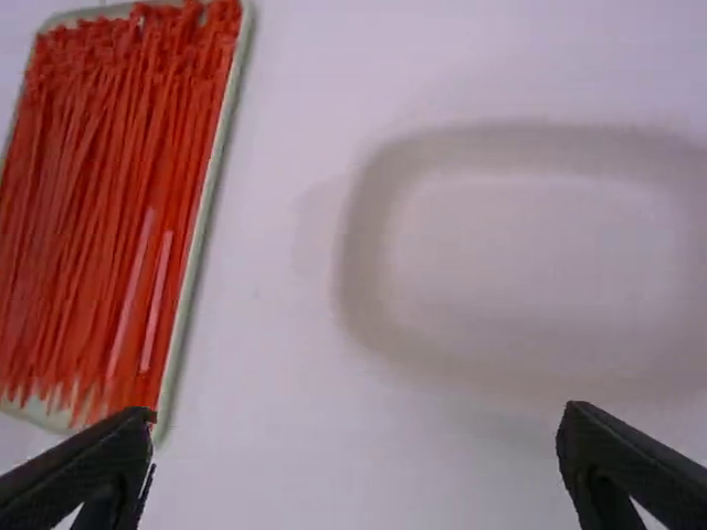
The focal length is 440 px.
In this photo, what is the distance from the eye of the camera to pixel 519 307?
23.4 cm

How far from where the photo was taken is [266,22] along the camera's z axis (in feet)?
1.11

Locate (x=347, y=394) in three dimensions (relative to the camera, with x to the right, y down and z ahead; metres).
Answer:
(-0.005, 0.076, 0.265)

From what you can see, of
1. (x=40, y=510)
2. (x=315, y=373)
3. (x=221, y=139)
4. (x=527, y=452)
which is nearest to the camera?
(x=40, y=510)

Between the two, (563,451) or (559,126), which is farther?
(559,126)

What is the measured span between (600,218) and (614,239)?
1.3 cm

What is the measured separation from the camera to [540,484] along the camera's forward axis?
0.22 meters

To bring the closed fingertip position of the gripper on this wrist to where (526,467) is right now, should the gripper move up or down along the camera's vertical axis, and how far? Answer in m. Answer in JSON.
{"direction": "down", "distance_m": 0.068}

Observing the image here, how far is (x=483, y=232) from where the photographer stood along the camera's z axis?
24.8 centimetres

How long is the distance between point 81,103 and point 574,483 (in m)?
0.45

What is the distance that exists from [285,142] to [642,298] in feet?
0.79

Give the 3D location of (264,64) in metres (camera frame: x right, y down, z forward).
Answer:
(-0.070, -0.159, 0.333)

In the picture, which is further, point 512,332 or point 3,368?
point 3,368

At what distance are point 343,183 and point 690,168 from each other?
7.42 inches

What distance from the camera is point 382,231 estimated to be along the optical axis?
0.27 meters

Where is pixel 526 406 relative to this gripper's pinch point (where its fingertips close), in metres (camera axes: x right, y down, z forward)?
(0.089, 0.037, 0.131)

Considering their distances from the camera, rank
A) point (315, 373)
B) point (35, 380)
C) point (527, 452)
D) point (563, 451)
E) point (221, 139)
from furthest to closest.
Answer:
point (35, 380), point (221, 139), point (315, 373), point (527, 452), point (563, 451)

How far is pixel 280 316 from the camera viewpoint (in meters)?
0.29

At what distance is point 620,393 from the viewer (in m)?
0.21

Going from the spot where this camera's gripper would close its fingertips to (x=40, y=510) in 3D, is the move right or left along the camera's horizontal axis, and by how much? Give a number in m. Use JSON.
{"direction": "left", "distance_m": 0.047}

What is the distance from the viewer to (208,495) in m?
0.29

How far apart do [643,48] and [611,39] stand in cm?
1.7

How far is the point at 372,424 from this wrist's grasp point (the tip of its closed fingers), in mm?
171

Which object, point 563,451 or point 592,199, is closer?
point 563,451

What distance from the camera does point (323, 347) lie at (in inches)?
10.86

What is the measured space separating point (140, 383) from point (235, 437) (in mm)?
86

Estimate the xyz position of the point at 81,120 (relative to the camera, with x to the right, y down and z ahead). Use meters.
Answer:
(-0.240, -0.131, 0.376)
